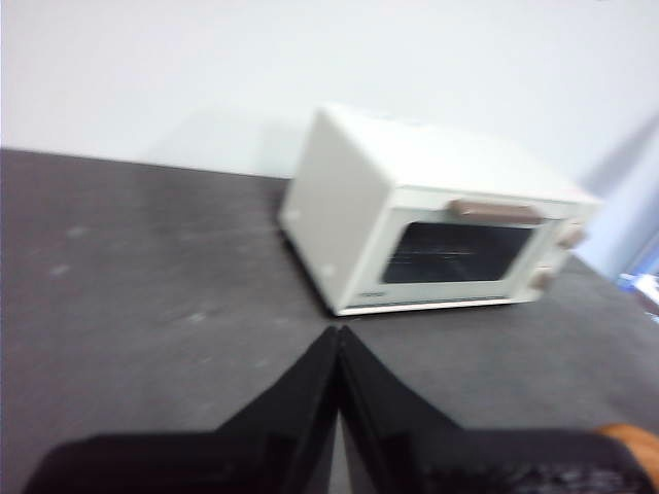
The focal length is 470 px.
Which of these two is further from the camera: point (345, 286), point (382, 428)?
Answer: point (345, 286)
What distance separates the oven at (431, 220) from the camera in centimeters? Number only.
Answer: 49.8
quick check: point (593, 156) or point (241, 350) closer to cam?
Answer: point (241, 350)
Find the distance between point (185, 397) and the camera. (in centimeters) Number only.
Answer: 39.6
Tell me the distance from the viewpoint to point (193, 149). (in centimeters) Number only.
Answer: 74.9
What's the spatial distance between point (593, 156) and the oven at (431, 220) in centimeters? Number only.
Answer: 81.0
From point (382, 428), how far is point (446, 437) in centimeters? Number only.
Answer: 2.4
